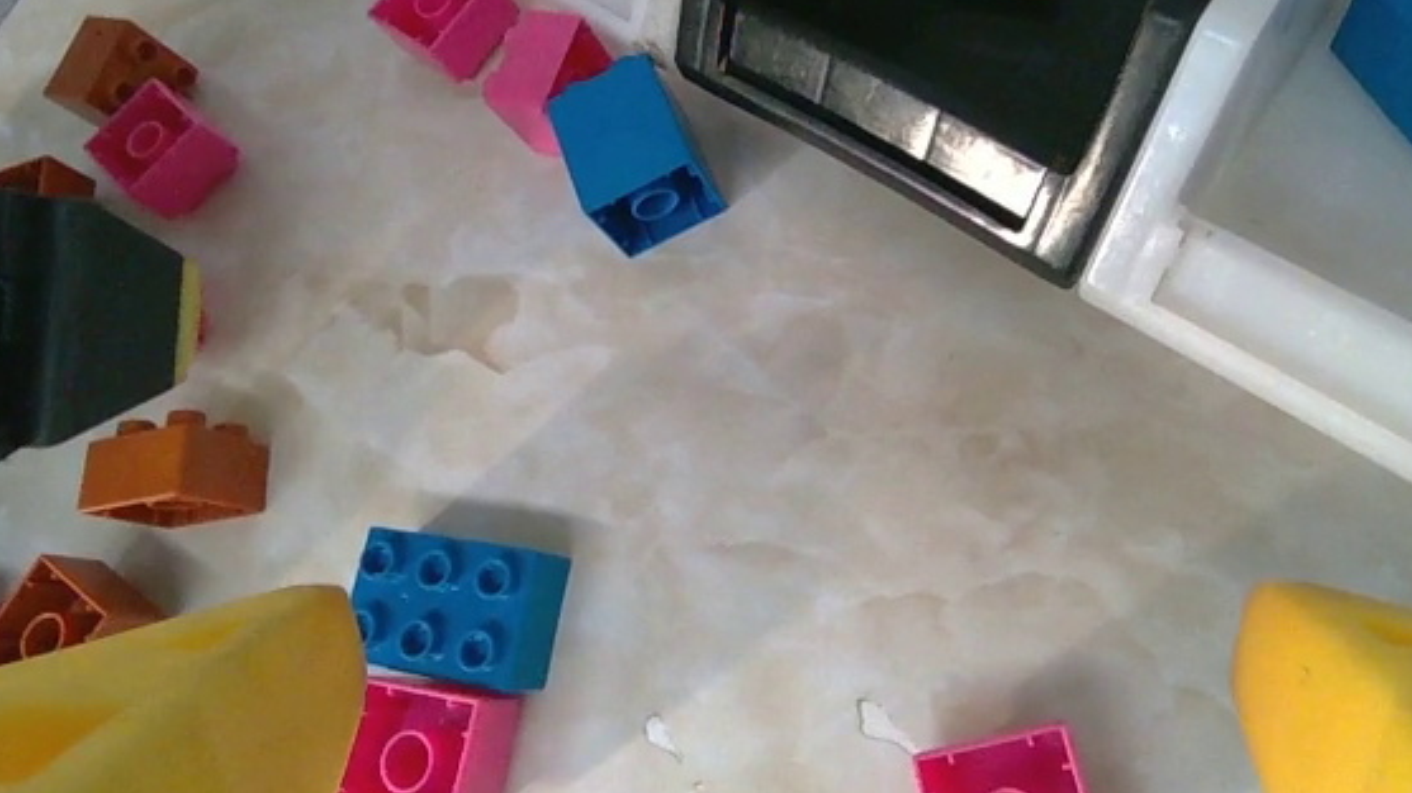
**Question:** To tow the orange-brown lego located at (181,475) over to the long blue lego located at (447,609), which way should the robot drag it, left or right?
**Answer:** right

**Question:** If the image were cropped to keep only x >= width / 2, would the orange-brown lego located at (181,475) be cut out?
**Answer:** yes

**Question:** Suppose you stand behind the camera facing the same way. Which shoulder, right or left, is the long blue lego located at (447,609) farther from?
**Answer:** right

